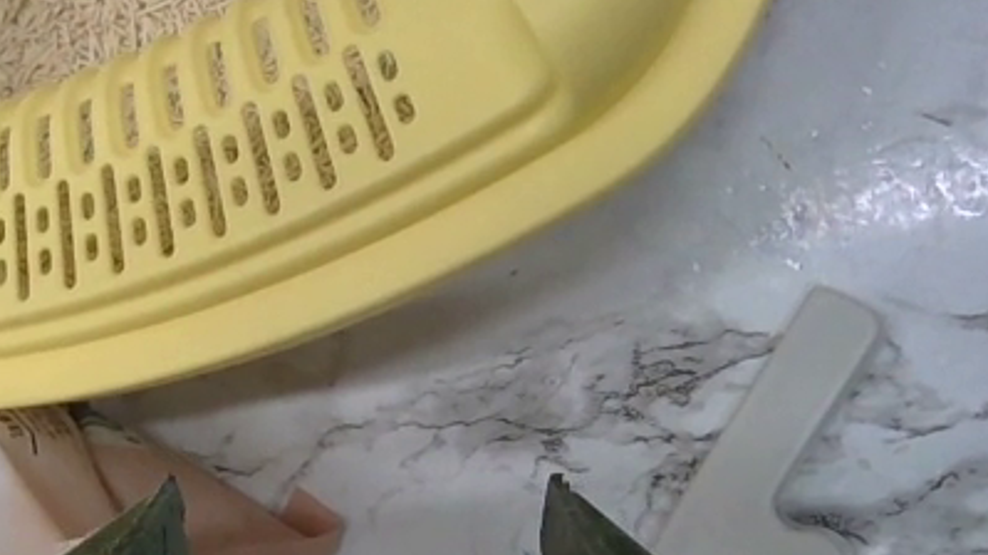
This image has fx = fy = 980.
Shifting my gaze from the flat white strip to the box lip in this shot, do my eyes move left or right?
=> left
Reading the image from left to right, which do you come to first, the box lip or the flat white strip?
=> the box lip
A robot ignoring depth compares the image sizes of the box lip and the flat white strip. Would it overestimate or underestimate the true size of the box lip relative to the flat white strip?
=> overestimate
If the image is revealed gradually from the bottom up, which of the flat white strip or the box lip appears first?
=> the flat white strip
